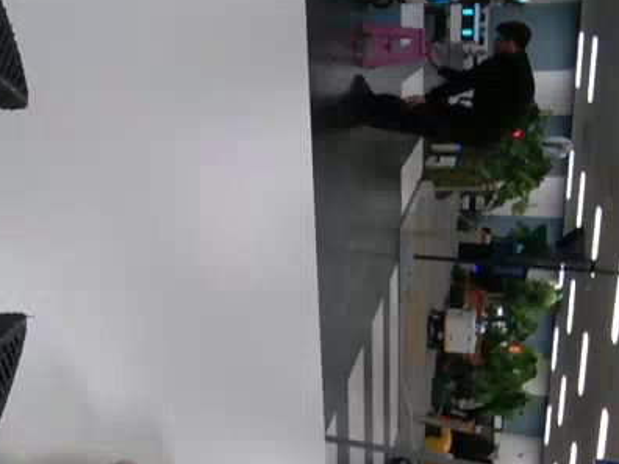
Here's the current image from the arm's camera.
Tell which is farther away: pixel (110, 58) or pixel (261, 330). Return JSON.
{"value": "pixel (261, 330)"}
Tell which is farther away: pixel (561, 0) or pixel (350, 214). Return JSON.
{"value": "pixel (561, 0)"}
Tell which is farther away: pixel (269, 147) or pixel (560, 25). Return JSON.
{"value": "pixel (560, 25)"}
